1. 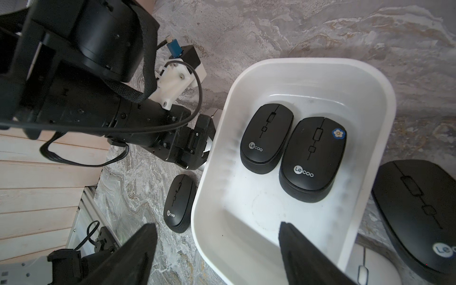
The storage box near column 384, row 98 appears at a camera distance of 14 centimetres.
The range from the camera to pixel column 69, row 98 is 12 centimetres.
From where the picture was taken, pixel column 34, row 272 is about 26 centimetres away.
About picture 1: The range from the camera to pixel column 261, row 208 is 23 centimetres.
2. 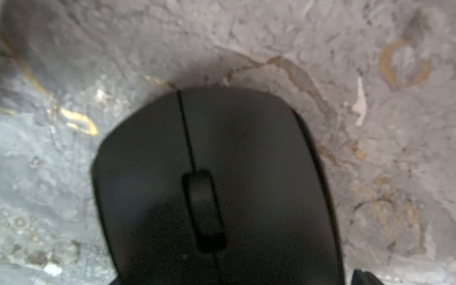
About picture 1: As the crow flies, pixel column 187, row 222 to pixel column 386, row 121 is 29 centimetres.
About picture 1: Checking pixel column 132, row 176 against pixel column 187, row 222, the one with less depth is pixel column 187, row 222.
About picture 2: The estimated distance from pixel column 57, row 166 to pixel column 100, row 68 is 3 centimetres.
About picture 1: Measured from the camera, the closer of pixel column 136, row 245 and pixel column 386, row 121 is pixel column 136, row 245.
